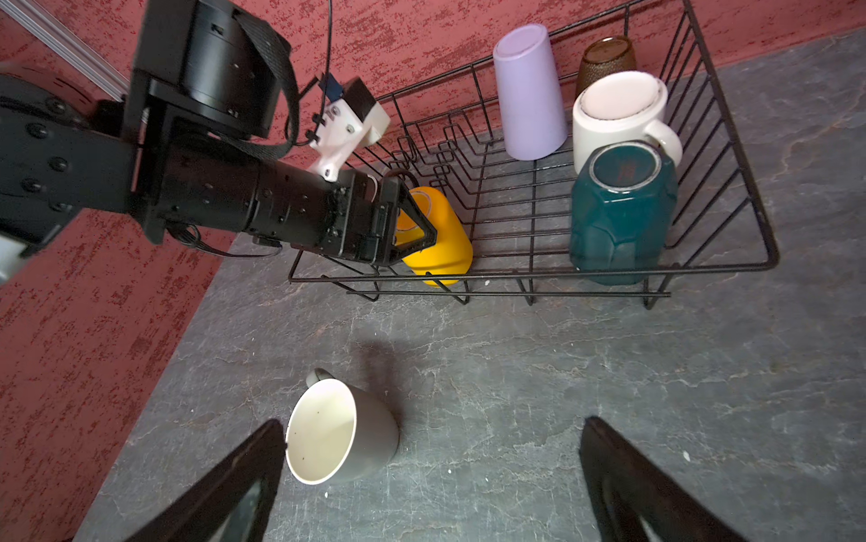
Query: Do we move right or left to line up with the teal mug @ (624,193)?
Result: Right
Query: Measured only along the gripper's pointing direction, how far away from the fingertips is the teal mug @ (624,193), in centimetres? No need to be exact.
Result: 16 centimetres
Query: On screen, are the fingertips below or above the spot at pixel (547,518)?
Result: Above
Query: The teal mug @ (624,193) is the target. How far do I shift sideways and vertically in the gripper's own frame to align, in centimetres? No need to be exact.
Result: Right 15 centimetres, up 3 centimetres
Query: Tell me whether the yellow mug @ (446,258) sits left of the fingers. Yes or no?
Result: No
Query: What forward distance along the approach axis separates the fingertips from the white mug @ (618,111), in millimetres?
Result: 266 millimetres
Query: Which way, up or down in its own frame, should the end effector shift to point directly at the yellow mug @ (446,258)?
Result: Down
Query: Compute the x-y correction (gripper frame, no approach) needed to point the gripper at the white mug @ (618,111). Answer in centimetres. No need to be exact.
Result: Right 19 centimetres, up 8 centimetres
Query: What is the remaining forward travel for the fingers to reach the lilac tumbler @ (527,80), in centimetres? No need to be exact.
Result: 33 centimetres
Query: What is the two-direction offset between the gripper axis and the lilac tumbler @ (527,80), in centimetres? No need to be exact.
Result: Right 12 centimetres, up 11 centimetres
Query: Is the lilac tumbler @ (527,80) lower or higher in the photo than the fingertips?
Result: Higher
